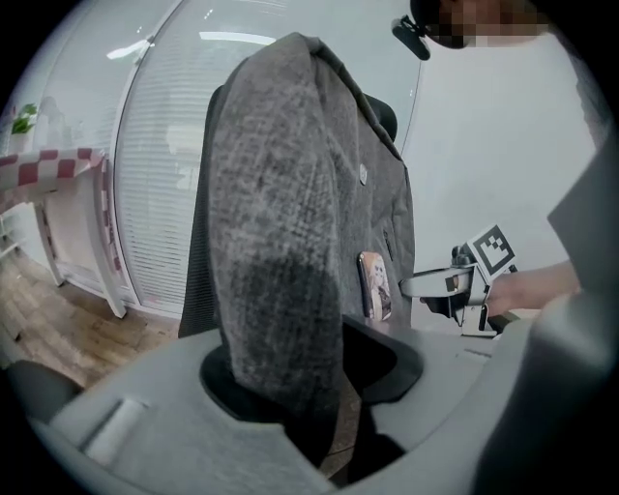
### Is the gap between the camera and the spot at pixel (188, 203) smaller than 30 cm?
No

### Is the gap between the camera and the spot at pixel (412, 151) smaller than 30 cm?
No

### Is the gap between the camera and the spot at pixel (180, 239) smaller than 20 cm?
No

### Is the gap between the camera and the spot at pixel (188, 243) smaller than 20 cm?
No

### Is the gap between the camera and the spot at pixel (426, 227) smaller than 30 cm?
No

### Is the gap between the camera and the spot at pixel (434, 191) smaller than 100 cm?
Yes

